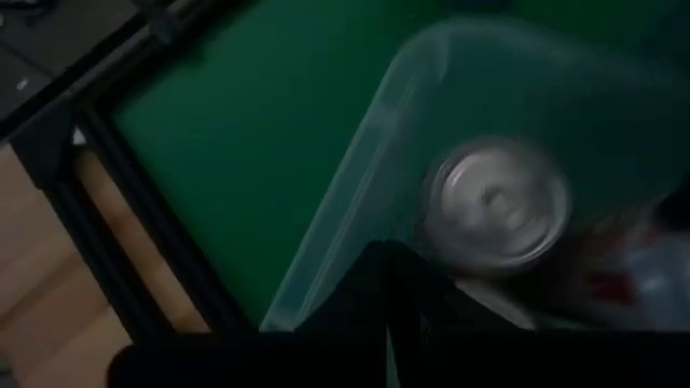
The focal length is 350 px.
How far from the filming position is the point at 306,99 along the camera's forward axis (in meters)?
0.304

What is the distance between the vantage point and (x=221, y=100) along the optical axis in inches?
12.33

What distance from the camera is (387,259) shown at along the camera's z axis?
0.294ft

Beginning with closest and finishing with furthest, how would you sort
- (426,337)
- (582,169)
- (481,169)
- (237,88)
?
1. (426,337)
2. (481,169)
3. (582,169)
4. (237,88)

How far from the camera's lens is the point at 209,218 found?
0.295 m

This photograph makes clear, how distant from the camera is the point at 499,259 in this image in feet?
0.491

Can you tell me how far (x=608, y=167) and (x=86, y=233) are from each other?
419 millimetres

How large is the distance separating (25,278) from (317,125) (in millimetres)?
286

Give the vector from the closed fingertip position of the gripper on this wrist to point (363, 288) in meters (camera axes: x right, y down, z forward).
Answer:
(-0.007, 0.000, -0.037)

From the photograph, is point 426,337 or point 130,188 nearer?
point 426,337

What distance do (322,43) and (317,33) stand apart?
0.011m

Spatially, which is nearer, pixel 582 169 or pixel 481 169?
pixel 481 169

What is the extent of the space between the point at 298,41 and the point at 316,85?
48 millimetres

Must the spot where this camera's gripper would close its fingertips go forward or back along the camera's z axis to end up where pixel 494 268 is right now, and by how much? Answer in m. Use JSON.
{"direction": "forward", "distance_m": 0.041}

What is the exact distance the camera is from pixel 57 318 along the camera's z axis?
28.5cm

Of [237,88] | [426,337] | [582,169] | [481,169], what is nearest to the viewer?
[426,337]

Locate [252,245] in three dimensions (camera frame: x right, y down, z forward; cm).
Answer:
(-7.8, 3.9, 28.7)

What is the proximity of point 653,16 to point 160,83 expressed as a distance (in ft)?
1.409

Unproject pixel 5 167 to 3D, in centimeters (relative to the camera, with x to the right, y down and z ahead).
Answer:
(-31.4, -2.8, 31.8)

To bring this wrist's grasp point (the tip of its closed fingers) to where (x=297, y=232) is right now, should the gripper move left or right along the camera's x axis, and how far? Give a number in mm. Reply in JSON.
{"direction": "left", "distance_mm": 51}

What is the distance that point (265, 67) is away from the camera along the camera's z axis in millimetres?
314

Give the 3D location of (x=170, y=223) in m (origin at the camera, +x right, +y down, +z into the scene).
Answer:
(-0.145, 0.021, 0.285)

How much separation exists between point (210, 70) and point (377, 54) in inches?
6.04

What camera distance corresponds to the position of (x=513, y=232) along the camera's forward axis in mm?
150

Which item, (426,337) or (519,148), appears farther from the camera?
(519,148)

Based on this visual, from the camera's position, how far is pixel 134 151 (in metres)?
0.313

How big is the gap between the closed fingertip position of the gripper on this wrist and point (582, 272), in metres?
0.106
